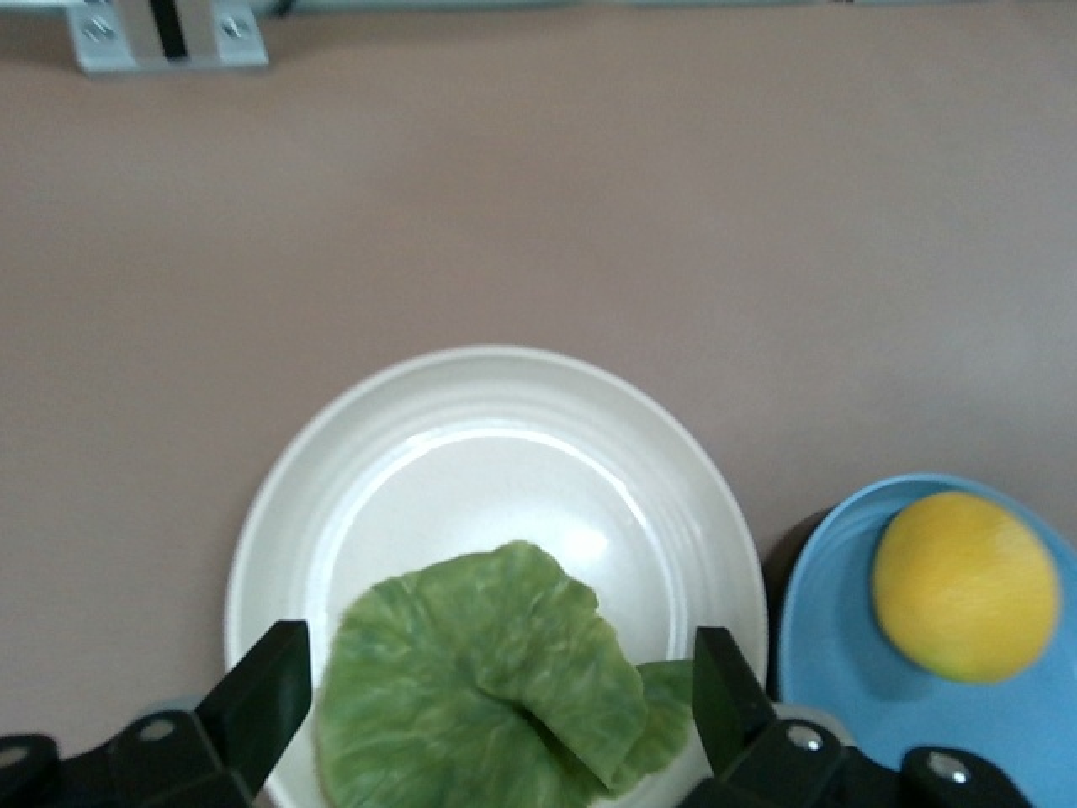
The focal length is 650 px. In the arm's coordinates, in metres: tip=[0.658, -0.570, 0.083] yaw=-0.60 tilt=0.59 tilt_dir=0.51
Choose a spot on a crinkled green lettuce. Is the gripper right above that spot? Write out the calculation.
Crinkled green lettuce: pixel (480, 689)
Going straight down, the gripper lands at: (457, 673)
Error right in the picture ~ 0.008 m
Error up in the picture ~ -0.005 m
Picture right, in the arm's axes = (cos(yaw), sin(yaw)) = (cos(-0.60), sin(-0.60)) = (0.825, -0.565)
Picture up, in the arm's axes = (-sin(yaw), cos(yaw)) = (0.565, 0.825)
Move = error right * picture right + error up * picture up = 0.008 * (0.825, -0.565) + (-0.005) * (0.565, 0.825) = (0.004, -0.009) m
Target = tip + move = (0.658, -0.570) + (0.004, -0.009) = (0.662, -0.579) m
Distance to move = sqrt(0.004**2 + (-0.009)**2) = 0.010 m
Lined up (within 0.02 m)? 0.010 < 0.02, so yes
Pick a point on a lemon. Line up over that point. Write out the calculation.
Lemon: pixel (966, 590)
Going straight down, the gripper lands at: (457, 673)
Error right in the picture ~ 0.200 m
Error up in the picture ~ 0.029 m
Picture right, in the arm's axes = (cos(yaw), sin(yaw)) = (cos(-0.60), sin(-0.60)) = (0.825, -0.565)
Picture up, in the arm's axes = (-sin(yaw), cos(yaw)) = (0.565, 0.825)
Move = error right * picture right + error up * picture up = 0.200 * (0.825, -0.565) + 0.029 * (0.565, 0.825) = (0.181, -0.089) m
Target = tip + move = (0.658, -0.570) + (0.181, -0.089) = (0.839, -0.659) m
Distance to move = sqrt(0.181**2 + (-0.089)**2) = 0.202 m
Lined up to begin with (within 0.02 m)? 0.202 >= 0.02, so no
